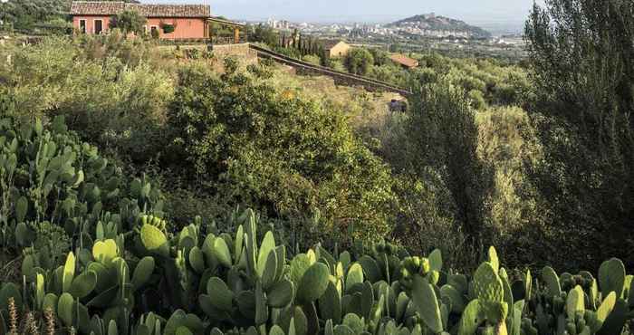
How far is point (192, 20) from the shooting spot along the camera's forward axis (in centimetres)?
3559

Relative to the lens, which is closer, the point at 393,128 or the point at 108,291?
the point at 108,291

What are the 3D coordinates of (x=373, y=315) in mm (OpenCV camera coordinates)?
(228, 595, 2588)

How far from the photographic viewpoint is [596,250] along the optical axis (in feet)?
20.2

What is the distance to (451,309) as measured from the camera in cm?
276

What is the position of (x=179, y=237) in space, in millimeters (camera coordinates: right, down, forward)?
(-709, 363, 3328)

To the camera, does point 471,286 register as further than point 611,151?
No

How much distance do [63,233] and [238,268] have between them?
1616 mm

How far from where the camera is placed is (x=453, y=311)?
2799 millimetres

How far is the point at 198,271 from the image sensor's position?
3.08 m

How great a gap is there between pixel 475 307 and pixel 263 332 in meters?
0.81

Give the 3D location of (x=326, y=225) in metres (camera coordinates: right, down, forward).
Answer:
(0.10, 0.63, 6.91)

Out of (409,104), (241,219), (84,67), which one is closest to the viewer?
(241,219)

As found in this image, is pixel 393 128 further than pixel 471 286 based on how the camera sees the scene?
Yes

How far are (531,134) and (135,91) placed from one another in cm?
788

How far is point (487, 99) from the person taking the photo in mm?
30031

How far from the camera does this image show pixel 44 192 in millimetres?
4770

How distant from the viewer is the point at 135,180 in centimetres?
515

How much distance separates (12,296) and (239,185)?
5836 mm

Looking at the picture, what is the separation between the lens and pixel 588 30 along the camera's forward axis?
672 centimetres

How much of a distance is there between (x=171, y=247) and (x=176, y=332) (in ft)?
2.83

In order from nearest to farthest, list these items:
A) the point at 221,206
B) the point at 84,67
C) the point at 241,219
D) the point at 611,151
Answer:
the point at 241,219 → the point at 611,151 → the point at 221,206 → the point at 84,67

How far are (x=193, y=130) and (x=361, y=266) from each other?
664cm
